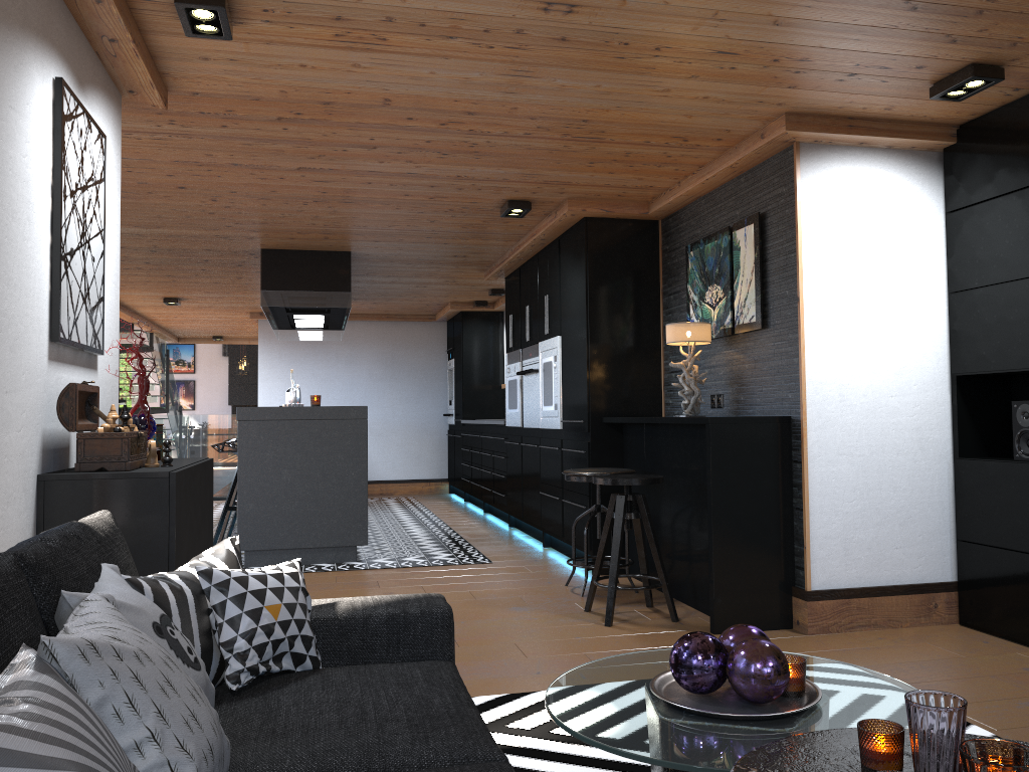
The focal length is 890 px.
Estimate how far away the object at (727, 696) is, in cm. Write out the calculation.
Edge pixels: (648, 685), (821, 697)
True span ≈ 40.8 cm
Span in the image = √((821 − 648)² + (697 − 685)²) = 173 px
Depth = focal length × true span ÷ span in the image = 890 × 40.8 ÷ 173 = 209.9 cm
